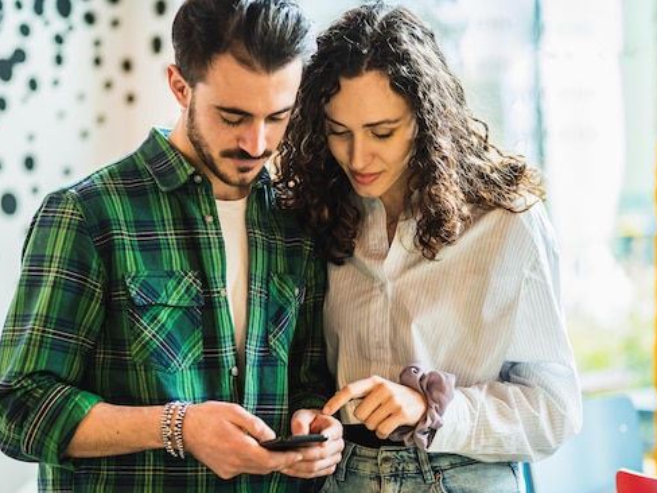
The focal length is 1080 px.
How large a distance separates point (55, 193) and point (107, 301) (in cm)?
20

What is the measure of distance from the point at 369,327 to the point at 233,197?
0.36 meters

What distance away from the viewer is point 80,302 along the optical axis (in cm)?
181

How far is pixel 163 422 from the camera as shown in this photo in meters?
1.74

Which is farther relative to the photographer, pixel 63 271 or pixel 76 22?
pixel 76 22

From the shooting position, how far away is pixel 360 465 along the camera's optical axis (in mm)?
2015

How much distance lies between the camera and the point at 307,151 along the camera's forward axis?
215 cm

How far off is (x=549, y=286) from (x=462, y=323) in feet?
0.61

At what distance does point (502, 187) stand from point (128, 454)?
88cm

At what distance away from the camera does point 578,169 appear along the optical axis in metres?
4.95

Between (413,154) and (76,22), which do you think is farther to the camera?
(76,22)

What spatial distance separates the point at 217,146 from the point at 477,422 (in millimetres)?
683

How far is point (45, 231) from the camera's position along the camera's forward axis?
5.98ft

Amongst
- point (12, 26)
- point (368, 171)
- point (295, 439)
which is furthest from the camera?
point (12, 26)

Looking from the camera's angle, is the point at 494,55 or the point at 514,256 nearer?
the point at 514,256

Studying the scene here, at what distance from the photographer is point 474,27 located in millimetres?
4969

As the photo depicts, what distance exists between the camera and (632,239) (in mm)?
5006

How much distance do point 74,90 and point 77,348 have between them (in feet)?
9.06

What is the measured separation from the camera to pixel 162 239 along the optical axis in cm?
191

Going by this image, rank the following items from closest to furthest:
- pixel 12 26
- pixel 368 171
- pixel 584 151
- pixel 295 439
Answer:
1. pixel 295 439
2. pixel 368 171
3. pixel 12 26
4. pixel 584 151

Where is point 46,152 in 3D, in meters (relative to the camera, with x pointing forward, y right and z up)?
(4.27, -1.12, 0.37)

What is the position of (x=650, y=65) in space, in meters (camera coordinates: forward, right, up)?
(4.77, 1.43, 0.80)

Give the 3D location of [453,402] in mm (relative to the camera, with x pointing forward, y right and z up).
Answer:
(1945, 224, -280)
